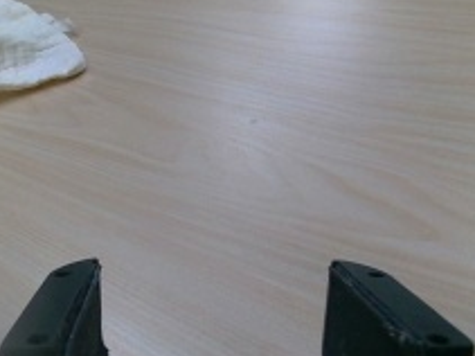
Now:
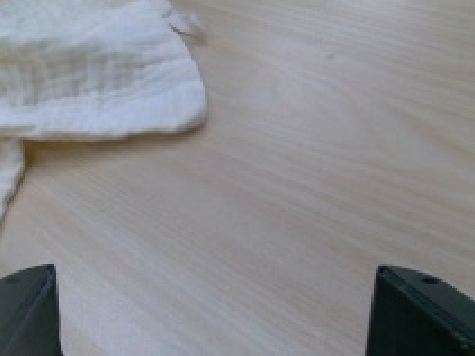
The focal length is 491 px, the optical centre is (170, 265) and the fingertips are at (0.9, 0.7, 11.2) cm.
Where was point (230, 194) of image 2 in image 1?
[166, 249]
